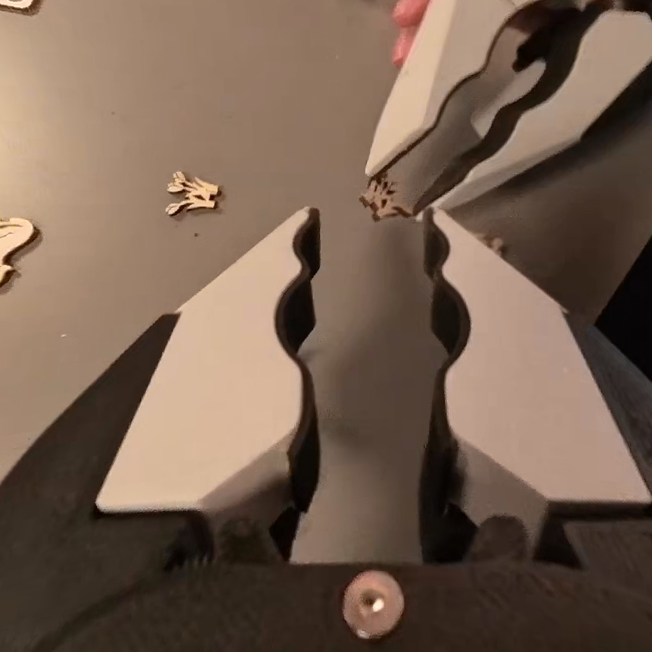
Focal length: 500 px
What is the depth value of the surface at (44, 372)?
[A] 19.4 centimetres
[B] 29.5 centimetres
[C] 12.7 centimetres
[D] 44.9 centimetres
A

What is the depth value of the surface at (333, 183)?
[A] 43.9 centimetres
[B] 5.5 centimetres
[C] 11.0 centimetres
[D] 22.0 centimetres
D

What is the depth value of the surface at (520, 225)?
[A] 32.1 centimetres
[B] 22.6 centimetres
B

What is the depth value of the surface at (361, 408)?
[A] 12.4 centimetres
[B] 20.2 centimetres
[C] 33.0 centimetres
B

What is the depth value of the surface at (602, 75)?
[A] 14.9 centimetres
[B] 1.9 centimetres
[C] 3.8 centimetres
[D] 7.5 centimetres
A

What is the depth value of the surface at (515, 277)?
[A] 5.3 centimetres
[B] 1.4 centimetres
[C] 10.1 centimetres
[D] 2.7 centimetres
C

